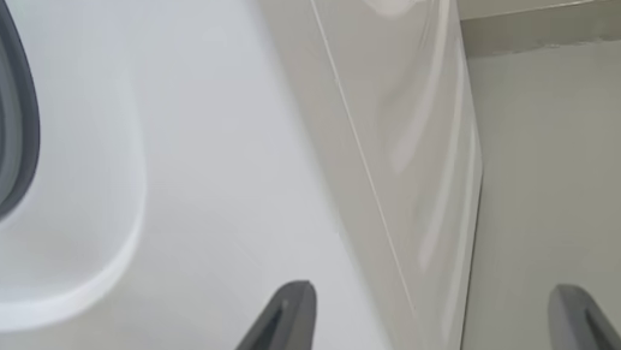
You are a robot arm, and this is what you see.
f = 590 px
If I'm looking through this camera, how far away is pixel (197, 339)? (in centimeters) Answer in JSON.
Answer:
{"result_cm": 39.8}
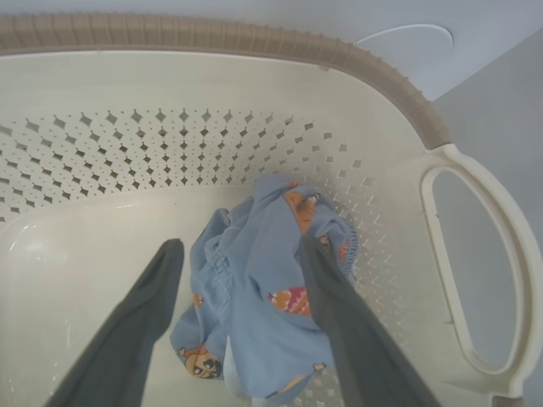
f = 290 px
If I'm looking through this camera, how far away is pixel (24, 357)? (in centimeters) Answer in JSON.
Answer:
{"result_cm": 19.3}
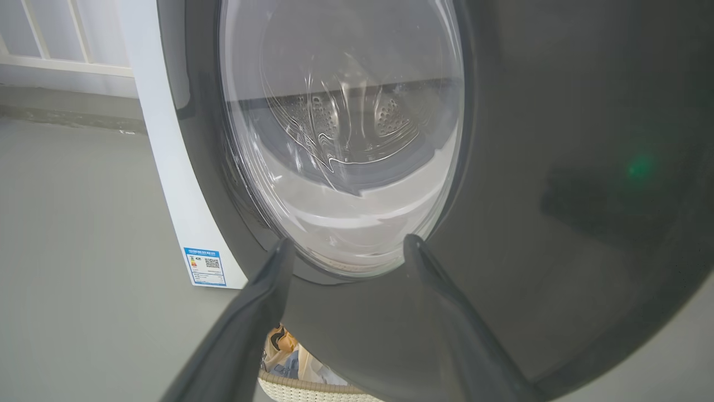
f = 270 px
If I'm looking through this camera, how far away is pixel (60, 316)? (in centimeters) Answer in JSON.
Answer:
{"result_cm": 49.2}
